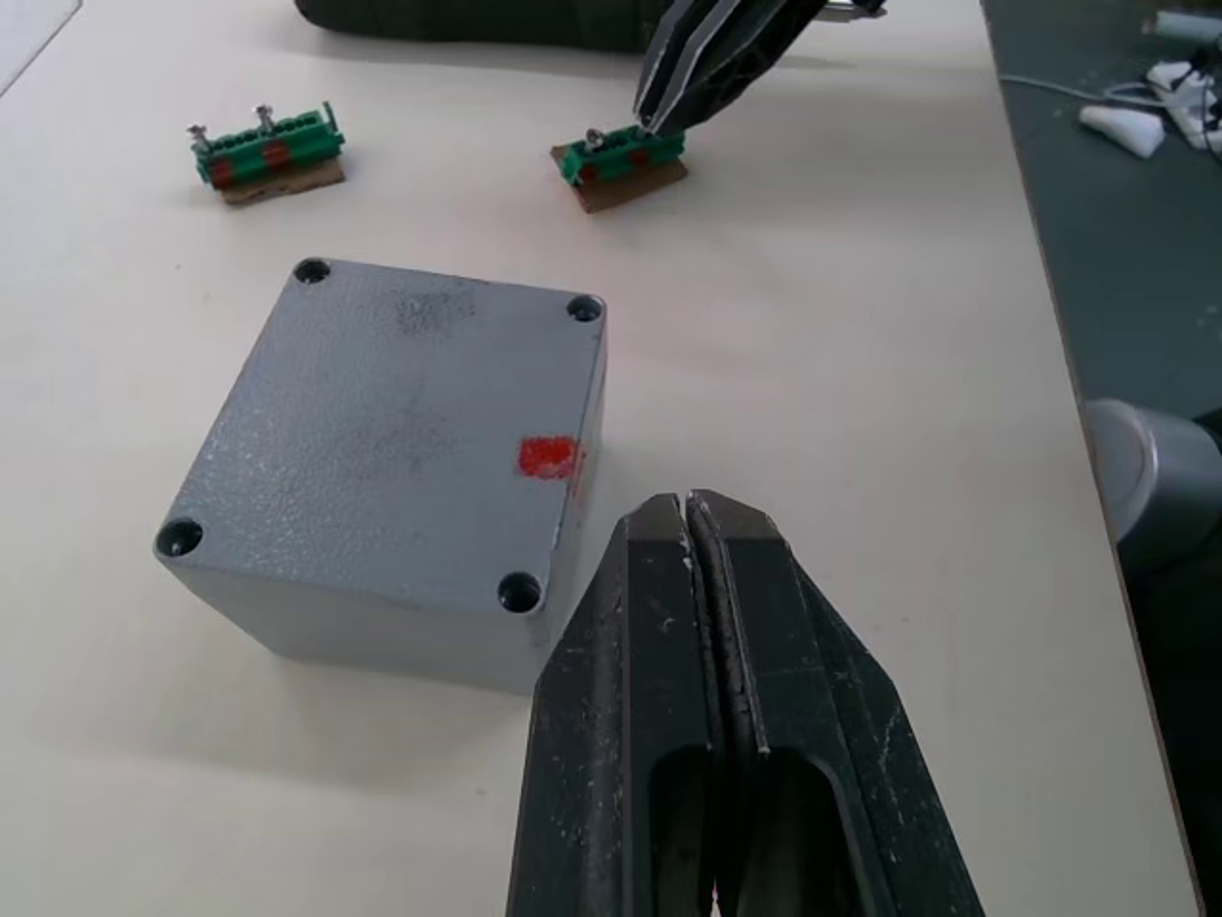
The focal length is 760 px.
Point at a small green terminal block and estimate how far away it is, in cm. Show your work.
Pixel: (604, 157)
Endpoints: (558, 162), (684, 142)
Span in pixels = √((684 - 558)² + (162 - 142)²) = 128 px
True span ≈ 4.6 cm
Depth = focal length · true span / span in pixels = 760 · 4.6 / 128 = 27.3 cm
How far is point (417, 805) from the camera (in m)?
0.160
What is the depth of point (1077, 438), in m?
0.220
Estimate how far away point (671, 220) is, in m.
0.260
